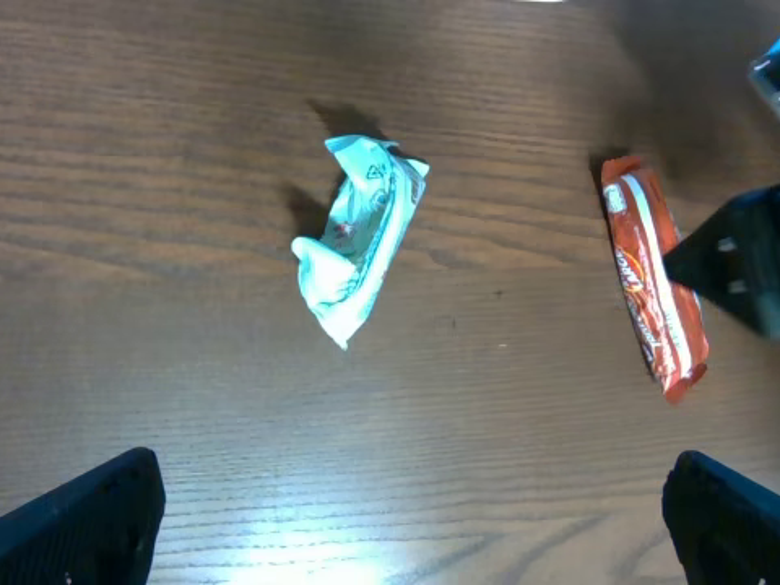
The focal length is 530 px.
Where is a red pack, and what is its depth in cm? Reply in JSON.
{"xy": [660, 301], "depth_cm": 37.2}
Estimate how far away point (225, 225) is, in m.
0.312
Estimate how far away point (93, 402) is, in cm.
29.2
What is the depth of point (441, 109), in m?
0.350
